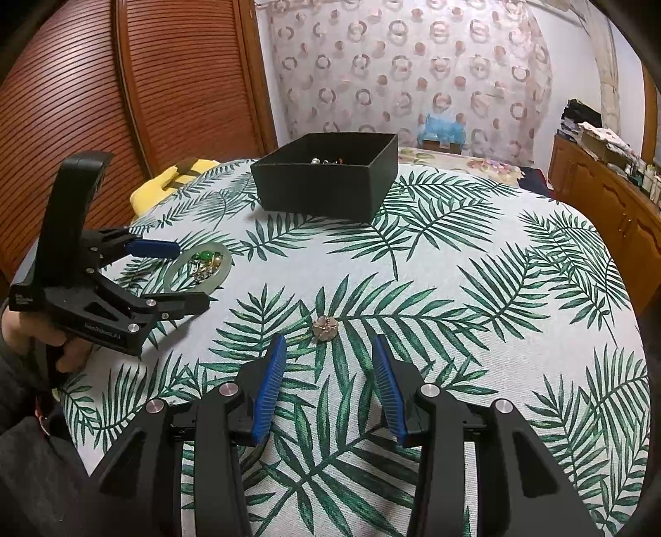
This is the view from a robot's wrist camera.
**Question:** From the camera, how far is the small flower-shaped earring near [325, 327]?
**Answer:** About 14.6 centimeters

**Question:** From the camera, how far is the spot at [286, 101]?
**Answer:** About 189.7 centimeters

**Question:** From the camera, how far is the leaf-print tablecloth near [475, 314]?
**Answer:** About 14.6 centimeters

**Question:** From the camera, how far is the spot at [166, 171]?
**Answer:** About 61.7 centimeters

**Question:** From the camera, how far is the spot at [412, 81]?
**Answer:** About 144.4 centimeters

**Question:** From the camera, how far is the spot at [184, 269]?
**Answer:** About 21.8 centimeters

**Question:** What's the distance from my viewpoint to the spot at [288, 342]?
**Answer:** About 15.1 centimeters

